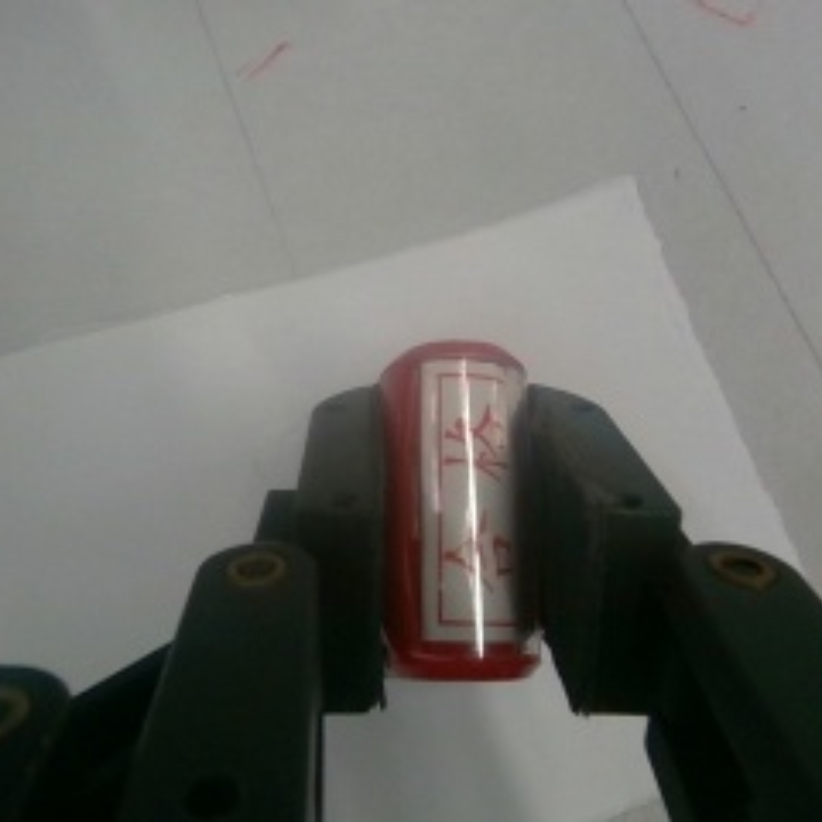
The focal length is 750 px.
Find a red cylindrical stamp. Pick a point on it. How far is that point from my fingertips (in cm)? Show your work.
Where the fingertips would meet: at (444, 453), depth ≈ 11.2 cm
Red cylindrical stamp: at (460, 604), depth ≈ 8.6 cm
Forward = object depth − fingertip depth = 8.6 − 11.2 = -2.6 cm
Right of the fingertips ≈ 0.0 cm
Down from the fingertips ≈ 1.6 cm
Distance = √(forward² + right² + down²) = √((-2.6)² + 0.0² + 1.6²) = 3.1 cm
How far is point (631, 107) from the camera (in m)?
0.160
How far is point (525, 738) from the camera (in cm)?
12.4
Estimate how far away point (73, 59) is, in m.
0.157
